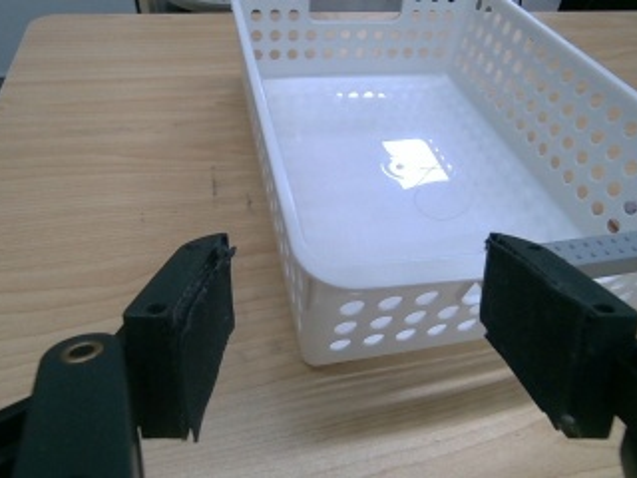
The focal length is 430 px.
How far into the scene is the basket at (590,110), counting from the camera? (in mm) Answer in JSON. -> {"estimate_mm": 263}
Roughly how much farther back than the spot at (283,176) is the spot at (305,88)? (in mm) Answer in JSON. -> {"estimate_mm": 203}
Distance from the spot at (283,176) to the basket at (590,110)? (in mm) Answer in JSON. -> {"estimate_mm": 211}
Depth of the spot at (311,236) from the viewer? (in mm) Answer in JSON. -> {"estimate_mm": 255}
